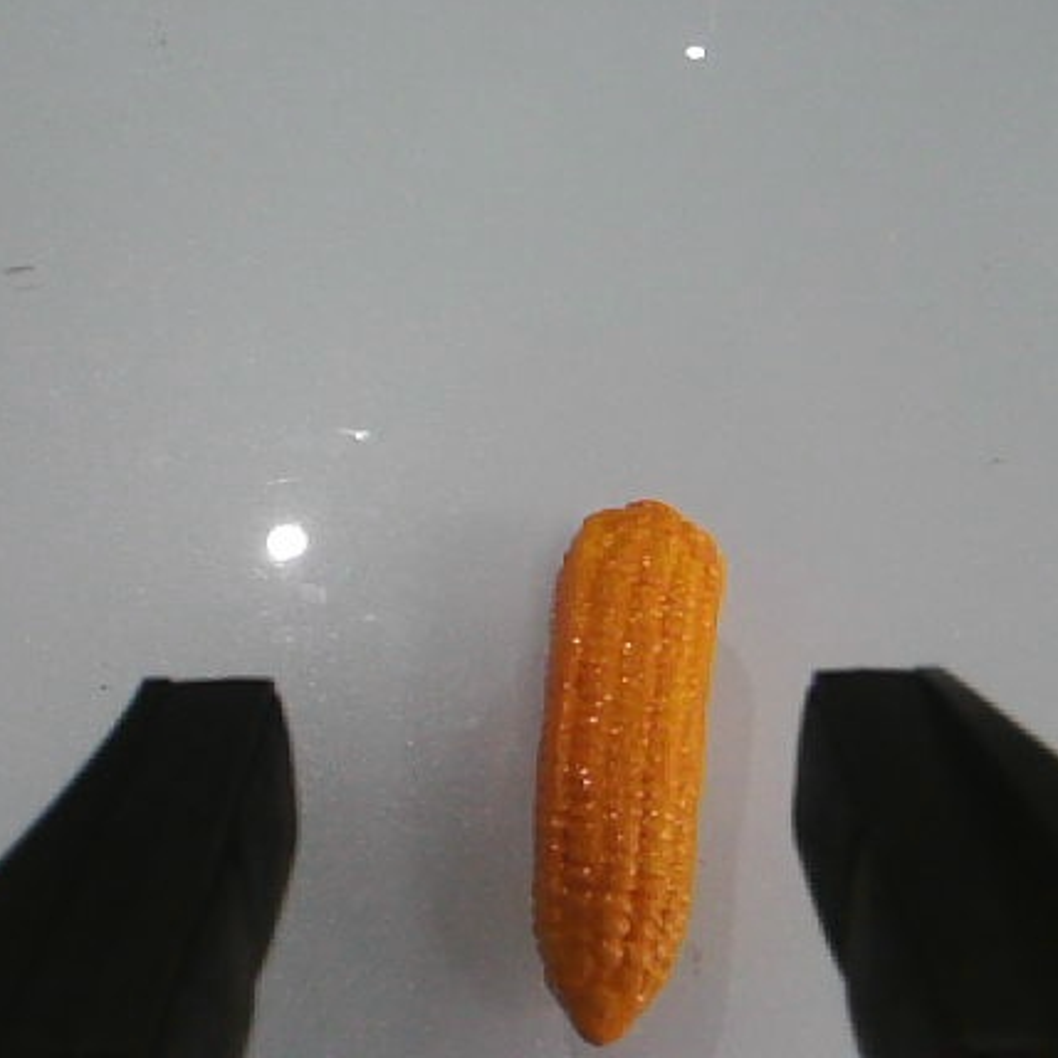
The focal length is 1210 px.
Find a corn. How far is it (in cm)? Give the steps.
Position in the image: (619, 774)
Edge pixels: (540, 764), (700, 780)
Apparent span = √((700 - 540)² + (780 - 764)²) = 161 px
True span ≈ 4.0 cm
Distance = focal length × true span / apparent span = 1210 × 4.0 / 161 = 30.1 cm
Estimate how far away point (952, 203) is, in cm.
46.3
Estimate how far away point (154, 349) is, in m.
0.426
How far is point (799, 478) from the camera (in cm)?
39.3
